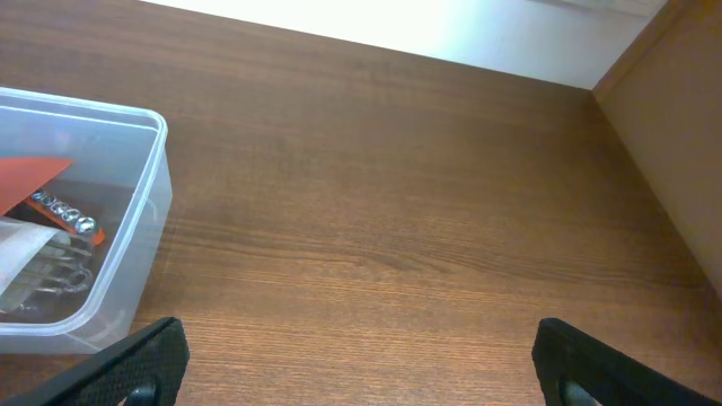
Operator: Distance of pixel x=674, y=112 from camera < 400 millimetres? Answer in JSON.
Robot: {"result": false}
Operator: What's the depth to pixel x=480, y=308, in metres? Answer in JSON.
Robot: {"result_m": 0.379}
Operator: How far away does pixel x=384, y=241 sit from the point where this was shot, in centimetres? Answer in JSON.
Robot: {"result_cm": 40.2}
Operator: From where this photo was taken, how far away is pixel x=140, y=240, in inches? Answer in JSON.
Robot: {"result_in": 11.3}
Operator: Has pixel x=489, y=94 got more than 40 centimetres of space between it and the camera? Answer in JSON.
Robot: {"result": true}
